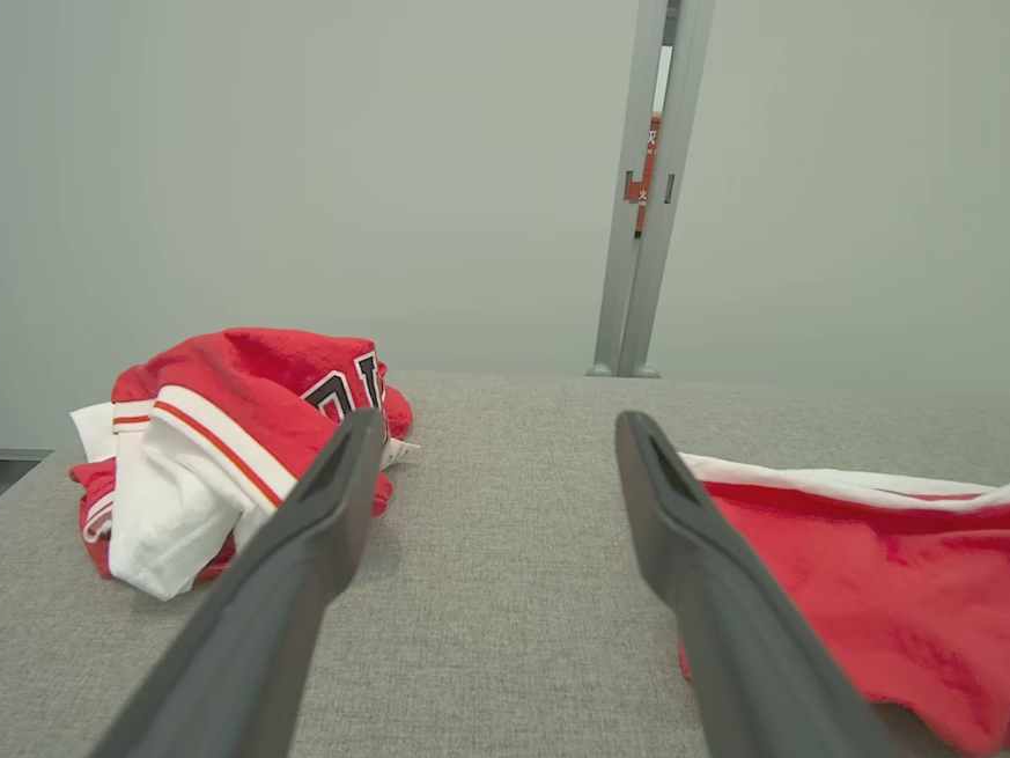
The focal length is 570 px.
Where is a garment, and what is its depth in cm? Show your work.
Pixel: (206, 435)
Endpoints: (81, 529), (371, 345)
Size in pixels = √((371 − 81)² + (529 − 345)²) = 343 px
Real size ≈ 16.1 cm
Distance = focal length × real size ÷ size in pixels = 570 × 16.1 ÷ 343 = 26.8 cm
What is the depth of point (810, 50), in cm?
62.6
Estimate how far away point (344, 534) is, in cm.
8.2
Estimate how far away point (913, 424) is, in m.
0.420
